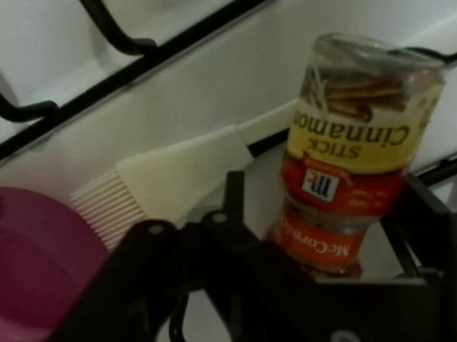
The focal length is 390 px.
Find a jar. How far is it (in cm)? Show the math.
Position in the image: (353, 150)
Endpoints: (287, 140), (403, 176)
Span in pixels = √((403 − 287)² + (176 − 140)²) = 121 px
Actual span ≈ 4.6 cm
Distance = focal length × actual span ÷ span in pixels = 390 × 4.6 ÷ 121 = 14.8 cm
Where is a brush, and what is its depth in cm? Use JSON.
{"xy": [184, 167], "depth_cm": 19.5}
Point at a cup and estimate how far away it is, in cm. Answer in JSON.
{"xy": [8, 262], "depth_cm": 22.0}
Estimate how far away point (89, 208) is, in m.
0.210
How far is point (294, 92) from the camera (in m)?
0.184
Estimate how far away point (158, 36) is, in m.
0.190
